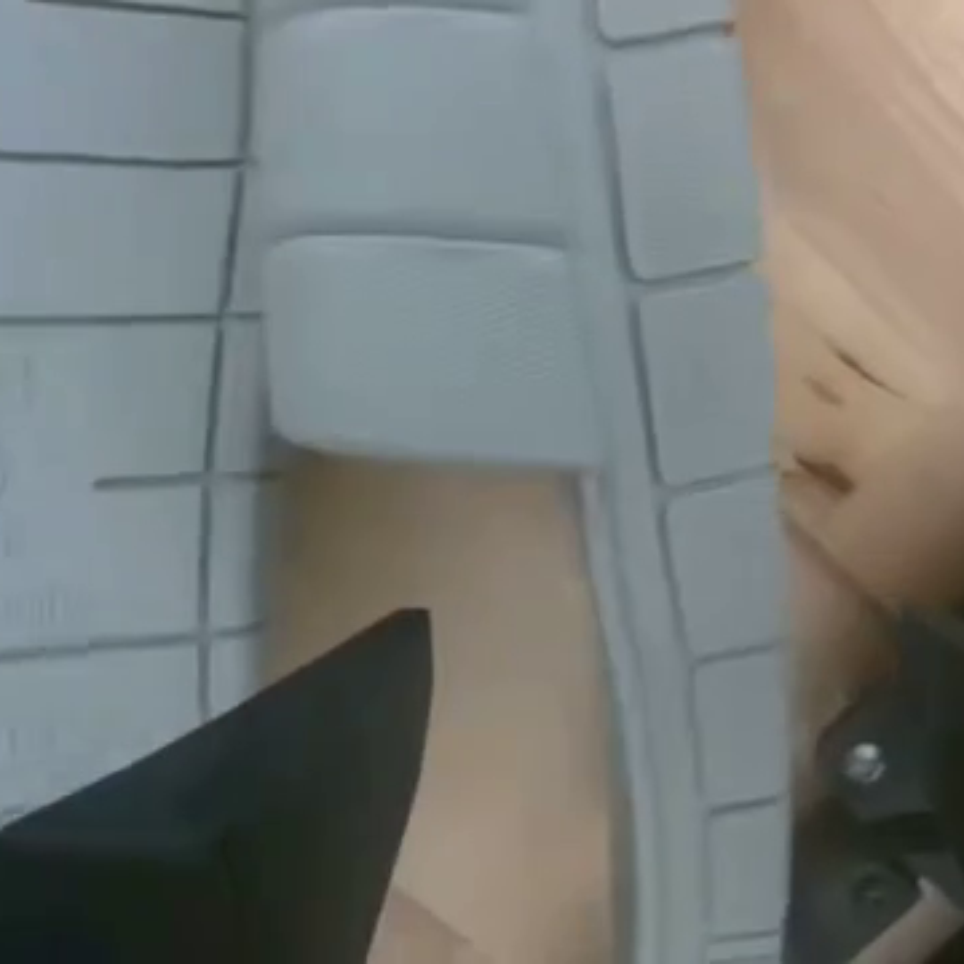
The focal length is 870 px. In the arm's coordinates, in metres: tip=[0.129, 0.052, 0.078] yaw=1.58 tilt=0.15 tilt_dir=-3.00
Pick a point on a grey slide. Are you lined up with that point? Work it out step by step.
Grey slide: pixel (87, 196)
Spot straight below the gripper: (671, 592)
Offset right in the image ≈ -0.093 m
Offset up in the image ≈ 0.058 m
Image right, in the arm's axes = (cos(yaw), sin(yaw)) = (cos(1.58), sin(1.58)) = (-0.009, 1.000)
Image up, in the arm's axes = (-sin(yaw), cos(yaw)) = (-1.000, -0.009)
Move = offset right × image right + offset up × image up = -0.093 × (-0.009, 1.000) + 0.058 × (-1.000, -0.009) = (-0.057, -0.094) m
Target = tip + move = (0.129, 0.052) + (-0.057, -0.094) = (0.072, -0.042) m
Length of the move = √((-0.057)² + (-0.094)²) = 0.110 m
Lined up (within 0.02 m)? 0.110 ≥ 0.02, so no
